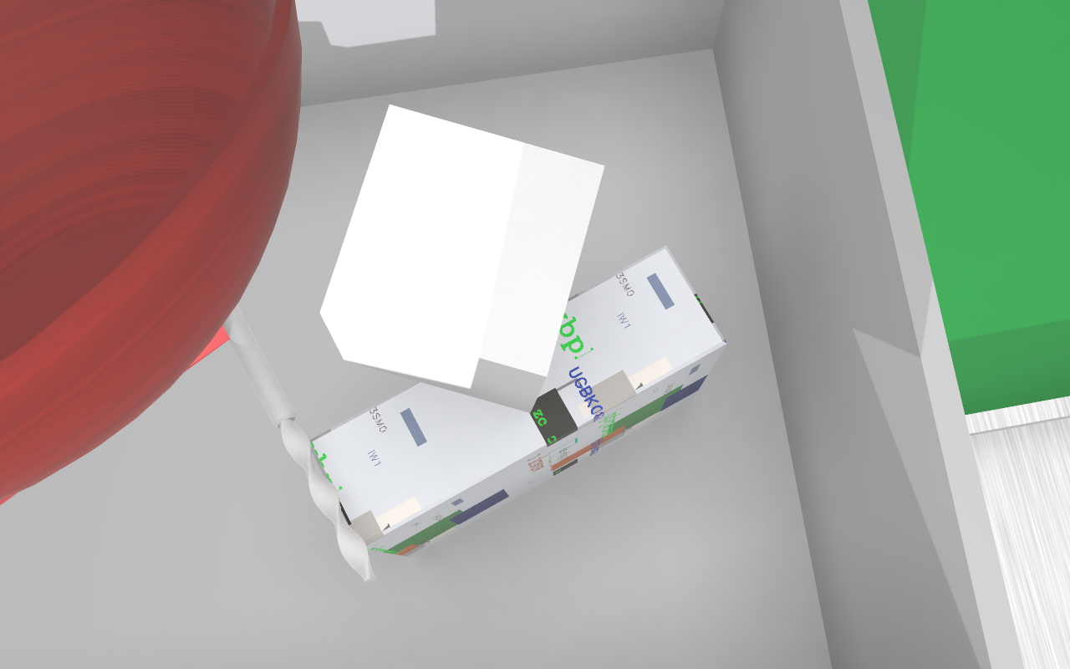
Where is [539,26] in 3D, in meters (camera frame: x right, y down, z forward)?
(0.001, -0.089, 0.299)

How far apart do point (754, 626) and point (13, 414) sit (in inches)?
8.22

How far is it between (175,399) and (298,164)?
0.080m

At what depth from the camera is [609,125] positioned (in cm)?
32.1

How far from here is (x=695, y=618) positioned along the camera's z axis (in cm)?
28.6

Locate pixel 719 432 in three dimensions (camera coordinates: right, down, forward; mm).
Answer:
(53, 28, 297)

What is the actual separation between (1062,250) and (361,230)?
0.223 meters

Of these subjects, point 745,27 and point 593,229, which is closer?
point 745,27

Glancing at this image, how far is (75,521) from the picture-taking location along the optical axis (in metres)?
0.299

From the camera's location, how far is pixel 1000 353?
303mm

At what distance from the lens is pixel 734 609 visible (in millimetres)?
286

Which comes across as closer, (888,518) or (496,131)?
(888,518)

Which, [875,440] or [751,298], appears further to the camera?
[751,298]

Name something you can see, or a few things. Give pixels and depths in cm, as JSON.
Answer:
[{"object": "box", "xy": [503, 452], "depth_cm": 22.7}]

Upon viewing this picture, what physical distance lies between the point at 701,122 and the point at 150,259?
217 mm

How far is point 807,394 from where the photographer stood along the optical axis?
266mm

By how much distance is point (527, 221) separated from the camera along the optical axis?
194 mm

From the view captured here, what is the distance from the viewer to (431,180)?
194 mm
